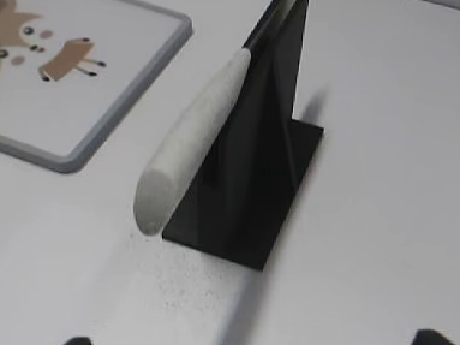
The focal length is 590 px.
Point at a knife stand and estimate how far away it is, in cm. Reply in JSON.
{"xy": [248, 160], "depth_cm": 38.9}
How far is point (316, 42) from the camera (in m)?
0.56
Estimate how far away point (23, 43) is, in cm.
52.9
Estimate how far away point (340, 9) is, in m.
0.60
